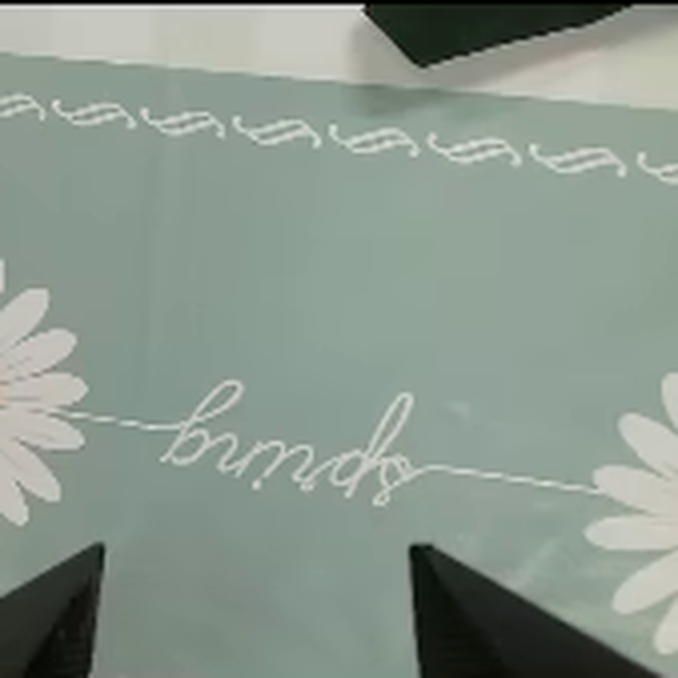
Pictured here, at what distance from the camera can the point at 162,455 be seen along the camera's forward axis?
1.201ft

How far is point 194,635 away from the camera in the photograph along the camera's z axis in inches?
14.75

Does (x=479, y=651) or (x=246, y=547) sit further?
(x=246, y=547)

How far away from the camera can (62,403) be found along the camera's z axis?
0.37 m

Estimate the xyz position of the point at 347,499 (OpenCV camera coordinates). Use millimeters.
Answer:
(3, 63, 360)

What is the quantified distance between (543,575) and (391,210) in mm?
150

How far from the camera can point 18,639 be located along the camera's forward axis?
13.7 centimetres

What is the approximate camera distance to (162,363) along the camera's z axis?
1.185ft

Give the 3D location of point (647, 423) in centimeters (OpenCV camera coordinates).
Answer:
(11.1, 3.1, 34.5)

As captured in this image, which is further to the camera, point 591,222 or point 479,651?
point 591,222

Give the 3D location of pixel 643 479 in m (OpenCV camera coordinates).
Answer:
(0.111, 0.052, 0.347)

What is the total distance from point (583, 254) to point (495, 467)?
8.4 cm

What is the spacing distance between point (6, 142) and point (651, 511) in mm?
283

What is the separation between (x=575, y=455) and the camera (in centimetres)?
34.9

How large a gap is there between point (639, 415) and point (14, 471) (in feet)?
0.81

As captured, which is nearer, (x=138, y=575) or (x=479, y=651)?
(x=479, y=651)

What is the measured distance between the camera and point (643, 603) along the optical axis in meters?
0.35

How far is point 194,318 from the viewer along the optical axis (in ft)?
1.17

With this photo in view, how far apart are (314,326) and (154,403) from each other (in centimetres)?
7.2

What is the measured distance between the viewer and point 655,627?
35.2cm
